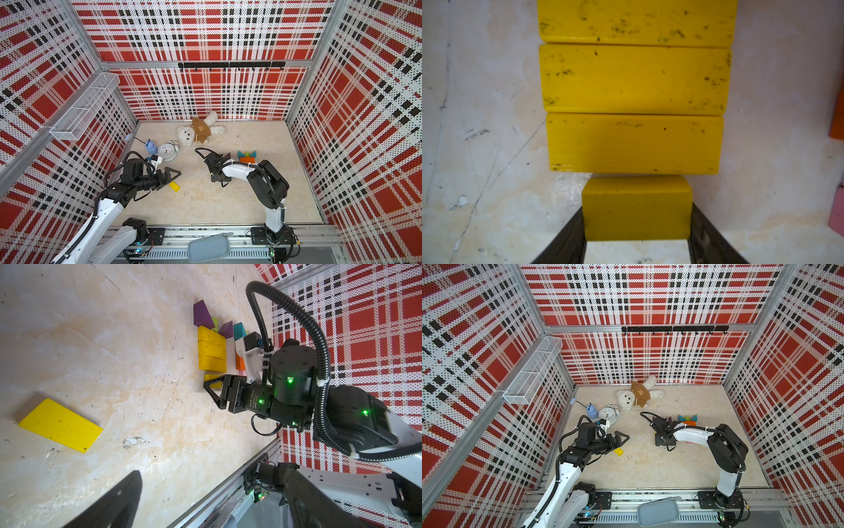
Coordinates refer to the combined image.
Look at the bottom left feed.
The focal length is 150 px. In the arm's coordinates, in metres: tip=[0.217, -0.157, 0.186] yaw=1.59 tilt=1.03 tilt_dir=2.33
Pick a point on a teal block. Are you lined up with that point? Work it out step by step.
Teal block: pixel (239, 330)
Going straight down, the gripper lands at: (116, 447)
Offset right in the picture ≈ 0.285 m
Offset up in the picture ≈ 0.277 m
Picture right, in the arm's axes = (cos(yaw), sin(yaw)) = (cos(1.59), sin(1.59)) = (-0.019, 1.000)
Picture up, in the arm's axes = (-sin(yaw), cos(yaw)) = (-1.000, -0.019)
Move = offset right × picture right + offset up × picture up = 0.285 × (-0.019, 1.000) + 0.277 × (-1.000, -0.019) = (-0.282, 0.280) m
Target = tip + move = (0.217, -0.157) + (-0.282, 0.280) = (-0.065, 0.123) m
Length of the move = √((-0.282)² + 0.280²) = 0.397 m
Lined up (within 0.02 m)? 0.397 ≥ 0.02, so no
